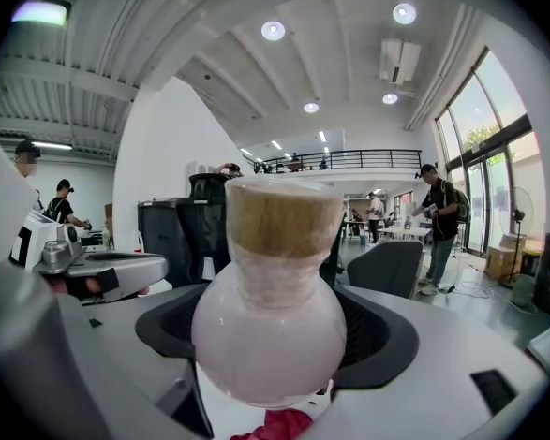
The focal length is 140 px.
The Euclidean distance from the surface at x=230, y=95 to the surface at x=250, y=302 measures 20.2 feet.
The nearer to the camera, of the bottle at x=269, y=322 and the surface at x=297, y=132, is the bottle at x=269, y=322.
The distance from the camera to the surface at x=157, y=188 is 5.3 feet.
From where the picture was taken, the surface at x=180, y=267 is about 3.6 feet away.
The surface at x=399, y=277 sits 1.8 feet from the camera.
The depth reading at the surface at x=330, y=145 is 17.3 feet.
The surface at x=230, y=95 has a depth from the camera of 13.0 feet.
